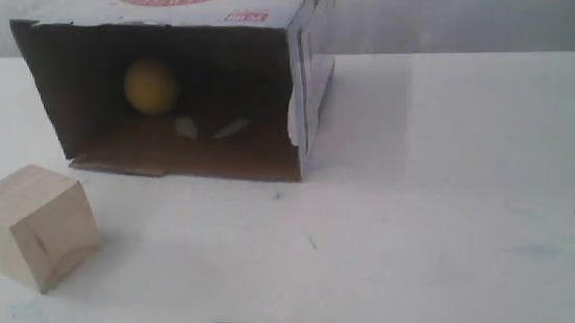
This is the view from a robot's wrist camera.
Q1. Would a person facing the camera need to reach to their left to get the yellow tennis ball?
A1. no

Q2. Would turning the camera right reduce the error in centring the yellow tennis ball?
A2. no

